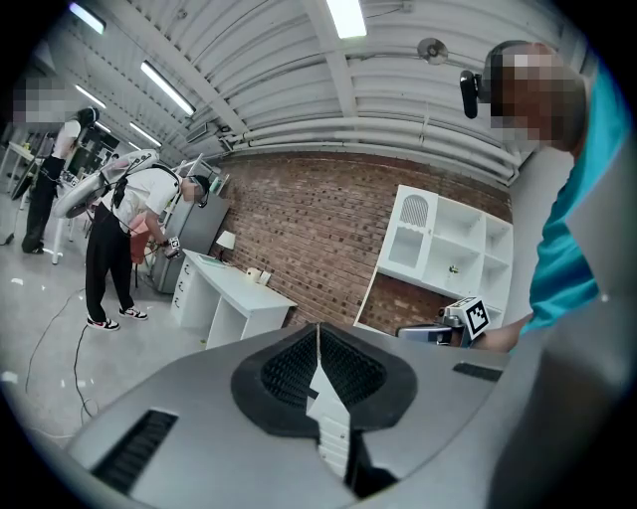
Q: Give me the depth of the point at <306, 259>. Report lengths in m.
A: 1.43
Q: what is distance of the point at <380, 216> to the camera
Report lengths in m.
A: 1.31
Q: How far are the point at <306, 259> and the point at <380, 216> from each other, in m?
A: 0.81
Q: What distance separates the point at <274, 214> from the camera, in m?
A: 1.70
